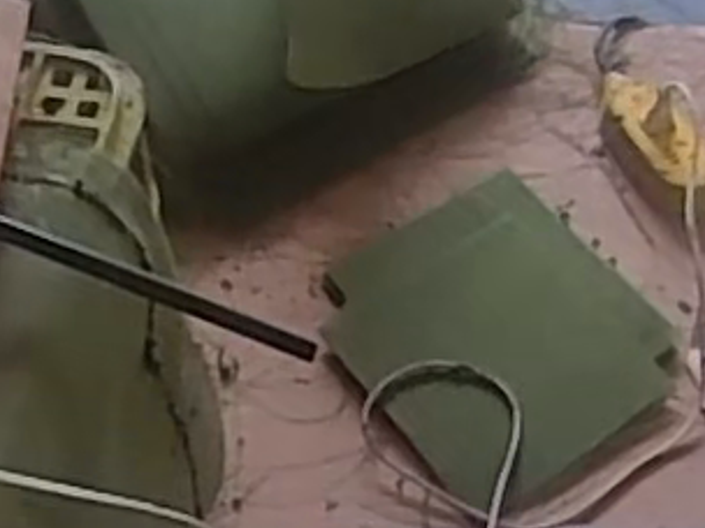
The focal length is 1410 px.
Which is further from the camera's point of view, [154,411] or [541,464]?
[541,464]

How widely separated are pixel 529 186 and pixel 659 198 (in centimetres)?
9.9

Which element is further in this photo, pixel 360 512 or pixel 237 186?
pixel 237 186

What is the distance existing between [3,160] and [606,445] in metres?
0.476

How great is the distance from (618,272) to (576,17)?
0.898 ft

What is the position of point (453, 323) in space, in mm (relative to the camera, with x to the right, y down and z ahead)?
(72, 42, 1007)

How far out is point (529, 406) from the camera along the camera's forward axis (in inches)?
38.49

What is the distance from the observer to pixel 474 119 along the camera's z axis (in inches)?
44.27

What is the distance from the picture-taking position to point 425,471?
952 mm

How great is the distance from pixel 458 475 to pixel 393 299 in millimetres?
141

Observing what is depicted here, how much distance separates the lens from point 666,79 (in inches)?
45.70

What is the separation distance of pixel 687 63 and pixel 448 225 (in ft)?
0.888

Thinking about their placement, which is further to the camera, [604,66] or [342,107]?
[604,66]

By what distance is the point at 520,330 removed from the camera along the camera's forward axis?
100.5 centimetres

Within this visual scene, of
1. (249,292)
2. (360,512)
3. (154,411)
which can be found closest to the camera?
(154,411)

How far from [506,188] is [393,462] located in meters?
0.248

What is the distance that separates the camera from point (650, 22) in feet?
3.956

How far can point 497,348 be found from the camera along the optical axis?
1.000 m

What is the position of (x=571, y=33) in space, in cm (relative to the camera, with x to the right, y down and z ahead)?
(18.5, -19.4, 119.1)

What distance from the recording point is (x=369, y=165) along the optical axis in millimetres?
1090

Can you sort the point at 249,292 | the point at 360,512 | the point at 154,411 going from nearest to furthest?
1. the point at 154,411
2. the point at 360,512
3. the point at 249,292

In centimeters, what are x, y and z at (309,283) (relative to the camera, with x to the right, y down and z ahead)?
(-3.2, 1.5, 103.8)

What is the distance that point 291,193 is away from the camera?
1.065m
